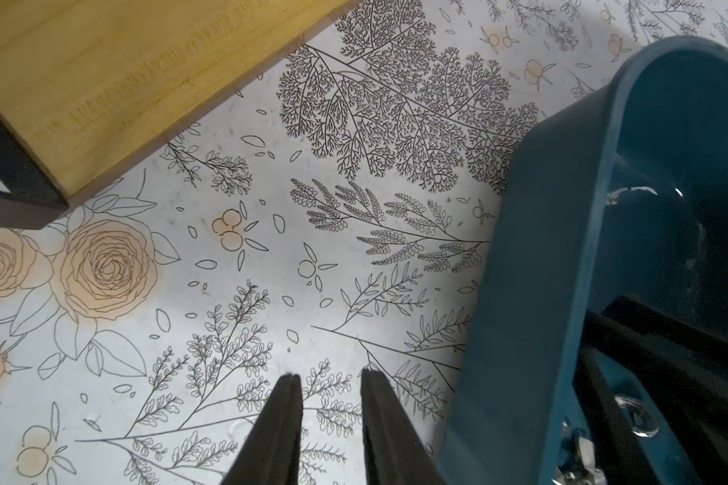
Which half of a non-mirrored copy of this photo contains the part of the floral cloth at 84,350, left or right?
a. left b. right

a

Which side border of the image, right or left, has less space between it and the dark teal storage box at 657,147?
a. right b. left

a

